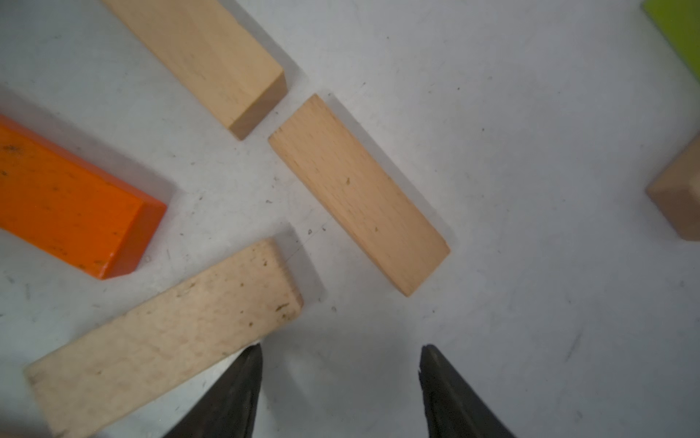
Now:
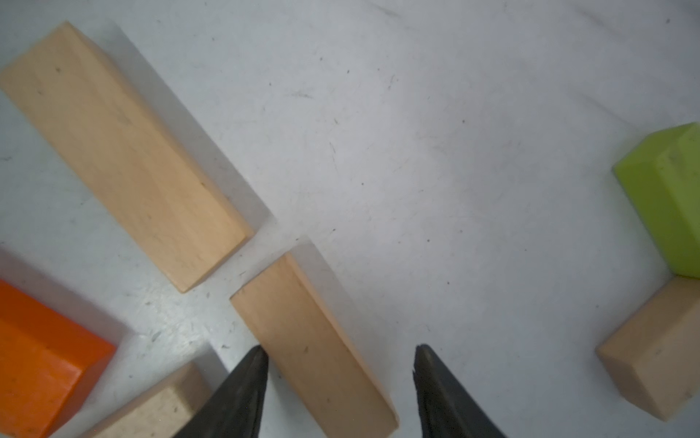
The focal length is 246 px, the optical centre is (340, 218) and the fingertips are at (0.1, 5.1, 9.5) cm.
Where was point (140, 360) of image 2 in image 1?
[190, 218]
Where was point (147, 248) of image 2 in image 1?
[191, 86]
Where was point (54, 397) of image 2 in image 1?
[117, 229]
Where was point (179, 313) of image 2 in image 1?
[223, 170]
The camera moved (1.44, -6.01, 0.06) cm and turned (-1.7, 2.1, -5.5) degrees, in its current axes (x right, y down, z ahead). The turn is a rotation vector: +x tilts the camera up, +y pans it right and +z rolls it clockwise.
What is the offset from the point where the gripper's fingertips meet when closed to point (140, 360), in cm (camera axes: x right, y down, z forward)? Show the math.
Match in image 1: (190, 218)
Lens distortion: small
Without the rotation = (190, 218) rotated by (1.7, -2.1, 5.5) degrees = (178, 195)
Disparity in y = 195 - 360 = -165 px
Pixels from centre = 195 - 218 = -23 px
Depth = (focal length * move down - pixels from centre * move ahead) / disparity = (246 * (-6.01) - (-23) * 0.06) / (-165) = (-1478.46 - (-1.38)) / (-165) = -1477.08 / (-165) = 9.0 cm
Right of the camera ≈ -7.3 cm
Down from the camera ≈ 4.8 cm
Offset = (right, down, depth) - fingertips = (-7.3, 4.8, 9.0) - (0.1, 5.1, 9.5) = (-7.4, -0.3, -0.5) cm
Between the fingers? no
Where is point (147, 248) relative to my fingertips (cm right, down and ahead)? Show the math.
Match in image 1: (191, 86)
Lens distortion: small
Without the rotation = (191, 86) rotated by (1.7, -2.1, 5.5) degrees = (190, 59)
Disparity in y = 59 - 248 = -189 px
Pixels from centre = 59 - 218 = -159 px
Depth = (focal length * move down - pixels from centre * move ahead) / disparity = (246 * (-6.01) - (-159) * 0.06) / (-189) = (-1478.46 - (-9.54)) / (-189) = -1468.92 / (-189) = 7.8 cm
Right of the camera = (x - centre x) * depth / focal length = (147 - 340) * 7.8 / 246 = -6.1 cm
Down from the camera = (y - centre y) * depth / focal length = (248 - 218) * 7.8 / 246 = 1.0 cm
Offset = (right, down, depth) - fingertips = (-6.1, 1.0, 7.8) - (0.1, 5.1, 9.5) = (-6.2, -4.1, -1.7) cm
Between the fingers? no
